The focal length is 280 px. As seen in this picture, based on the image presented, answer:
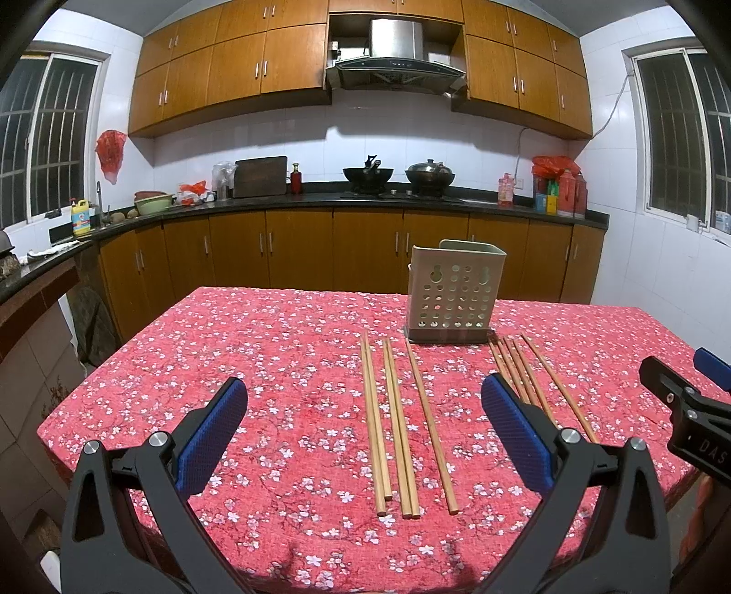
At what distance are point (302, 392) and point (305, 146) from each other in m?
1.979

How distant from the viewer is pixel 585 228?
1.475 metres

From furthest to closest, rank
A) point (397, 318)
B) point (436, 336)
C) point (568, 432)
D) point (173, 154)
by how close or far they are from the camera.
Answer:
1. point (173, 154)
2. point (397, 318)
3. point (436, 336)
4. point (568, 432)

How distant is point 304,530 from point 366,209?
145.9 cm

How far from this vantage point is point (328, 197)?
1571mm

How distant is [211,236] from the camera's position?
1.490 metres

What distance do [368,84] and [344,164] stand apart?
635 mm

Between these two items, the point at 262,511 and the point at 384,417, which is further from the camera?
the point at 384,417

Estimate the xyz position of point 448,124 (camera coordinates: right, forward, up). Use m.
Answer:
(0.629, 1.762, 1.290)

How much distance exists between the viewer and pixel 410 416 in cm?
27.5

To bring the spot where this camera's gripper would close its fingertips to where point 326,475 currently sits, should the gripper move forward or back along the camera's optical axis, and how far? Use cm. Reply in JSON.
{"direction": "forward", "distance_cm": 7.4}

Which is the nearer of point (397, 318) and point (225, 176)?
point (397, 318)

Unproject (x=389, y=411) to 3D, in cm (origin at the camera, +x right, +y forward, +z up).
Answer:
(2.6, 27.8, -12.0)

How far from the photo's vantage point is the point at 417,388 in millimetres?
316

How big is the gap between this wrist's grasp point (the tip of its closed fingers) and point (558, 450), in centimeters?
9.2

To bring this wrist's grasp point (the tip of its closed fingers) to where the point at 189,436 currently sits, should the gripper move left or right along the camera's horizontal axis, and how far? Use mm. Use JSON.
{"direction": "left", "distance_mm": 56}

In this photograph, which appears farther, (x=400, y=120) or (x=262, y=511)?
(x=400, y=120)

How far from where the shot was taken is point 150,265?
1354 mm

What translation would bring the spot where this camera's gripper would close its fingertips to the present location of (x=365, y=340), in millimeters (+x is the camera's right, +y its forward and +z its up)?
(1, 284, -30)

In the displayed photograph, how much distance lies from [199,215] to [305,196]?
680 millimetres

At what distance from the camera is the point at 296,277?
159.9 cm

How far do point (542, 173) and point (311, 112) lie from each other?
183.3 centimetres

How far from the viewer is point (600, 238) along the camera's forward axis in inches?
59.01

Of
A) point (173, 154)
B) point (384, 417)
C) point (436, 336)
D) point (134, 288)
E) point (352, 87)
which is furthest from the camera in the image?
point (173, 154)

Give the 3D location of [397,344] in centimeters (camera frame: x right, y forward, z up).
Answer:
(4.8, 40.7, -7.0)

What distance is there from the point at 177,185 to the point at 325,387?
2435 millimetres

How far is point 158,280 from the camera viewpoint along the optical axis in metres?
1.446
